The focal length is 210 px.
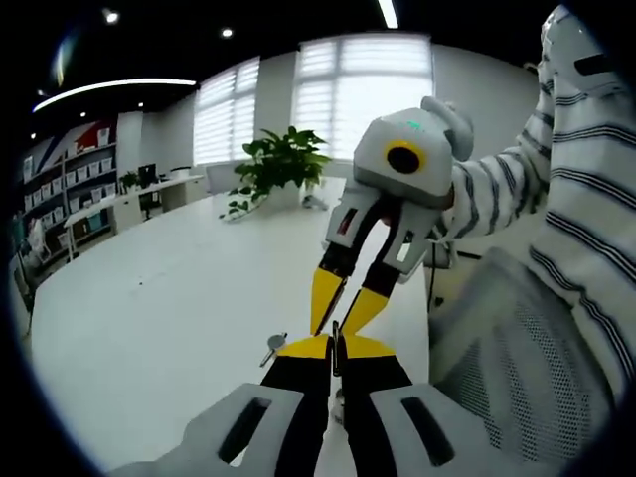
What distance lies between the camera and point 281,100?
7.530 ft

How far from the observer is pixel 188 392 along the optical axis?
0.163 metres

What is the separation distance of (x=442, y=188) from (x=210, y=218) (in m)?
0.856

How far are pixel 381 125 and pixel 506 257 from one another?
0.240 meters

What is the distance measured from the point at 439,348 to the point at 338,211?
11.50 inches

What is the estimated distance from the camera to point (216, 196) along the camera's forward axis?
1.156 metres

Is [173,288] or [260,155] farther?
[260,155]

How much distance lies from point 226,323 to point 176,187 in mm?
3361

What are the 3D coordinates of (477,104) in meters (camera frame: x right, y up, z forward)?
(1.565, 1.494, 1.492)

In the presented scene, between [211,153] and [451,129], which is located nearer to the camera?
[451,129]

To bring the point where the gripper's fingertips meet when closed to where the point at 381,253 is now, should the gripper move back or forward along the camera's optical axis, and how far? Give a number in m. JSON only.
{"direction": "forward", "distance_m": 0.038}

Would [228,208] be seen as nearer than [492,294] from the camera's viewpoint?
No

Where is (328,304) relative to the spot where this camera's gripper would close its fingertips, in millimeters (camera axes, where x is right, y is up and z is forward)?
(-6, 16, 25)

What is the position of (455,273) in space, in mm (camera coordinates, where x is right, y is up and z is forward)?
(1158, -289, 1726)

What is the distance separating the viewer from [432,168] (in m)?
0.120

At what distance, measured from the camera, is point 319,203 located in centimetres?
88.6

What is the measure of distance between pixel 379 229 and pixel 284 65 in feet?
9.476

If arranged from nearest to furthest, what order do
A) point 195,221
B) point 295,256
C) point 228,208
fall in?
point 295,256 → point 195,221 → point 228,208

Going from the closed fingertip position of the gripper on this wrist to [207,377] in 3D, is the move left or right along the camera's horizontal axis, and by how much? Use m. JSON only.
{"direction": "left", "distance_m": 0.163}

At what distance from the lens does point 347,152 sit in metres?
2.340

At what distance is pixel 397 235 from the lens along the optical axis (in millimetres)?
154

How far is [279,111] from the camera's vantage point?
2.364 meters

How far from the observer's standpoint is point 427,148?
0.111 m

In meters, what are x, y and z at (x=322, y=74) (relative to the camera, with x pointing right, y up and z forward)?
(-0.129, 2.149, 2.037)

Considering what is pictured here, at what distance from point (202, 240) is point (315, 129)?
7.536 feet

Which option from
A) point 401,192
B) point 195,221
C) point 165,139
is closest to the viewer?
point 401,192

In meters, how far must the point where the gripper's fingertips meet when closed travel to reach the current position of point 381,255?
0.069
